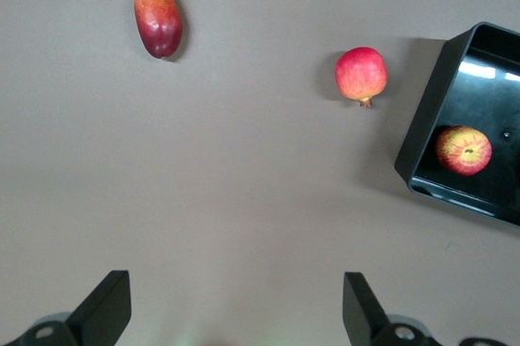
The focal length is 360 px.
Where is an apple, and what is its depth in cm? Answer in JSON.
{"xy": [464, 151], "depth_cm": 52.8}
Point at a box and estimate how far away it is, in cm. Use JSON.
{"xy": [428, 116], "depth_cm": 52.5}
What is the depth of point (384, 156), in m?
0.604
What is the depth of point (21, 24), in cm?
60.0
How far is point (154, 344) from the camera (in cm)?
70.0
